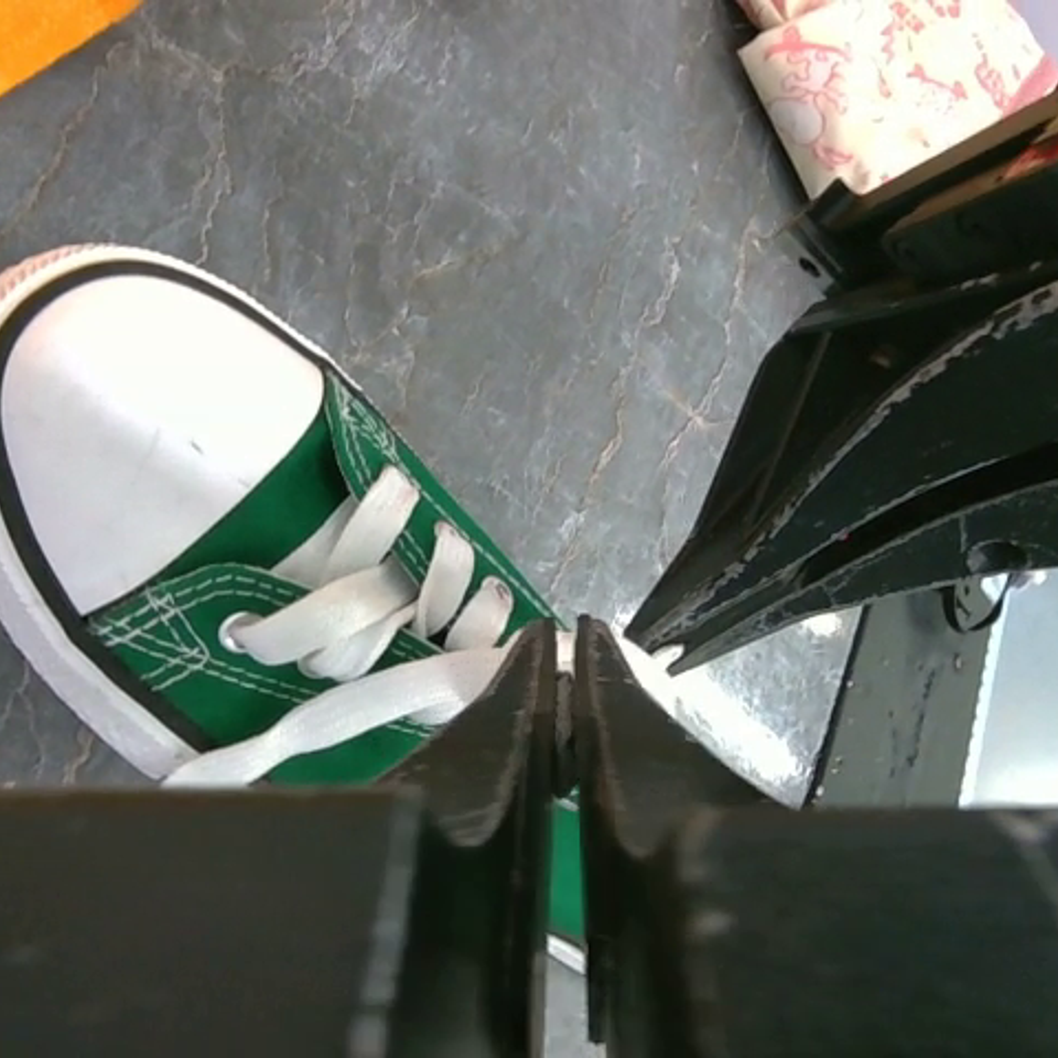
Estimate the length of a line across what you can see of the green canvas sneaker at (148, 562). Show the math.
Physical size ≈ 8.6 cm
Edges: (34, 665), (350, 383)
Size in the image = √((350 − 34)² + (665 − 383)²) = 424 px
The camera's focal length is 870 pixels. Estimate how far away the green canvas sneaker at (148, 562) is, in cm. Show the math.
Distance from the camera = focal length × physical size / size in the image = 870 × 8.6 / 424 = 17.6 cm
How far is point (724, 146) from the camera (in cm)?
38.2
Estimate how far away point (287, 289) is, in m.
0.230
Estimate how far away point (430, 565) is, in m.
0.184
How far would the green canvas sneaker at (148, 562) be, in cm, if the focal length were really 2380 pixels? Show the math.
Distance from the camera = focal length × physical size / size in the image = 2380 × 8.6 / 424 = 48.3 cm
